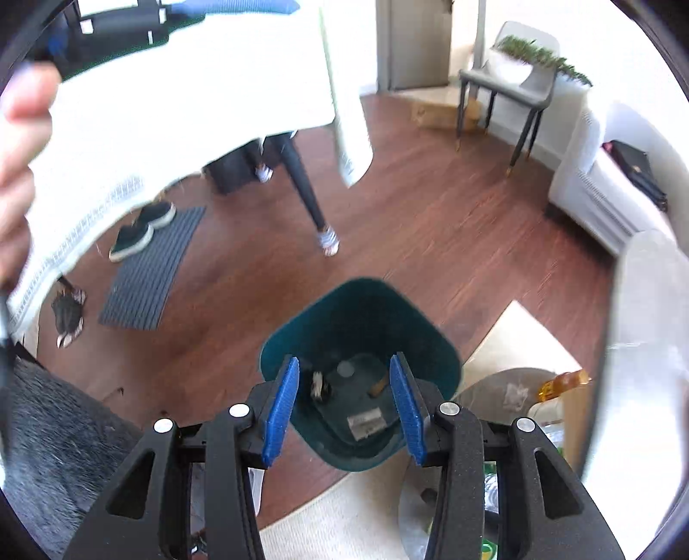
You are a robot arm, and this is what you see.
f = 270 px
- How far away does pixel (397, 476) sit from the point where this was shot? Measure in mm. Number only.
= 454
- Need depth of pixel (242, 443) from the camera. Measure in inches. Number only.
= 2.4
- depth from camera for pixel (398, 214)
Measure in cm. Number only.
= 86.7
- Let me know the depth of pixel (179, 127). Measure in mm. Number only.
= 262
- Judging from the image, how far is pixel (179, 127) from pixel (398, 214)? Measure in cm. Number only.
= 73.4
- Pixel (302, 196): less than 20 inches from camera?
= No.
